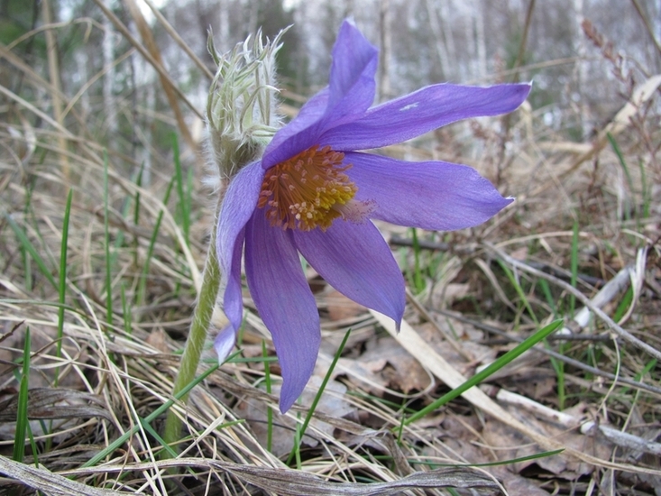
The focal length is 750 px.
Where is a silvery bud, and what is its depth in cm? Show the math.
Position in the image: (243, 102)
Edge pixels: (228, 178), (259, 32)
Size in pixels = sqrt((259 - 228)**2 + (178 - 32)**2) = 149 px
Real size ~ 2.8 cm
Distance = focal length * real size / size in pixels = 750 * 2.8 / 149 = 14.1 cm
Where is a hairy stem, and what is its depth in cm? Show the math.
Position in the image: (196, 338)
Edge pixels: (165, 455), (215, 228)
Size in pixels = sqrt((215 - 165)**2 + (455 - 228)**2) = 232 px
Real size ~ 4.6 cm
Distance = focal length * real size / size in pixels = 750 * 4.6 / 232 = 14.9 cm
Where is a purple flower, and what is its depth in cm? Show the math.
Position in the image: (344, 203)
Edge pixels: (220, 357), (442, 84)
Size in pixels = sqrt((442 - 220)**2 + (357 - 84)**2) = 352 px
Real size ~ 6.8 cm
Distance = focal length * real size / size in pixels = 750 * 6.8 / 352 = 14.5 cm
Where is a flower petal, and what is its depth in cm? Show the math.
Position in the image: (424, 114)
Edge pixels: (321, 140), (528, 86)
Size in pixels = sqrt((528 - 321)**2 + (140 - 86)**2) = 214 px
Real size ~ 3.9 cm
Distance = focal length * real size / size in pixels = 750 * 3.9 / 214 = 13.7 cm
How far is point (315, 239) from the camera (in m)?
0.153
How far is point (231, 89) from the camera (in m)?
0.137
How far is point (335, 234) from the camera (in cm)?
15.4
